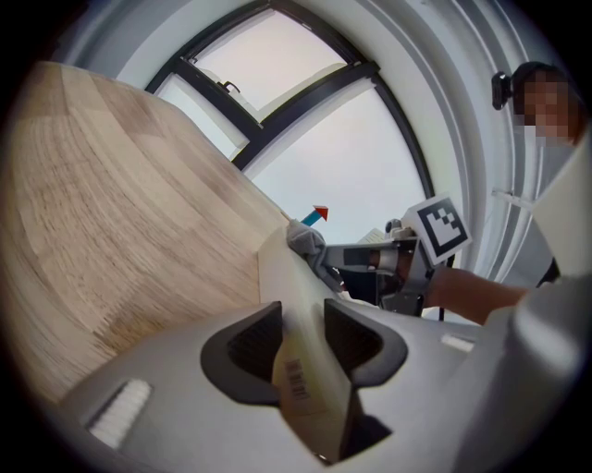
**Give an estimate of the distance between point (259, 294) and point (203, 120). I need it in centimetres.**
About 97.2 centimetres, straight-line.

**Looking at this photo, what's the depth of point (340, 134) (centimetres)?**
Close to 72.9 centimetres.

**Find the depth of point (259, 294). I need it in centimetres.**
Maybe 14.7 centimetres.

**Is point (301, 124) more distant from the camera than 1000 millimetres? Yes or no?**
No.

